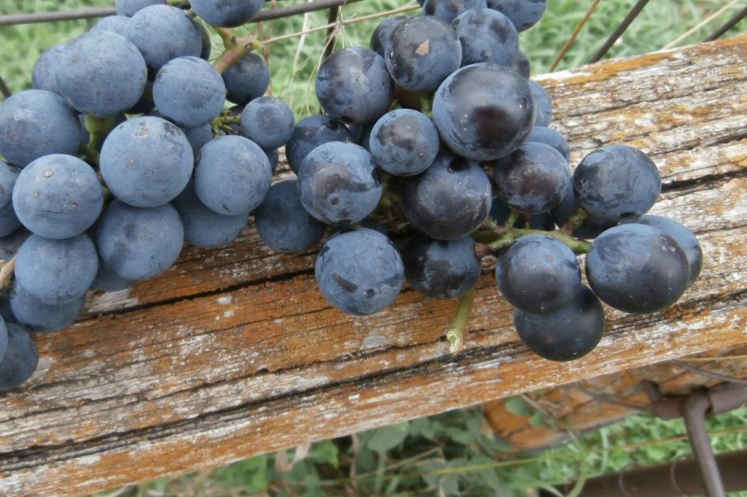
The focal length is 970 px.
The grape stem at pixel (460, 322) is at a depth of 15.8 cm.
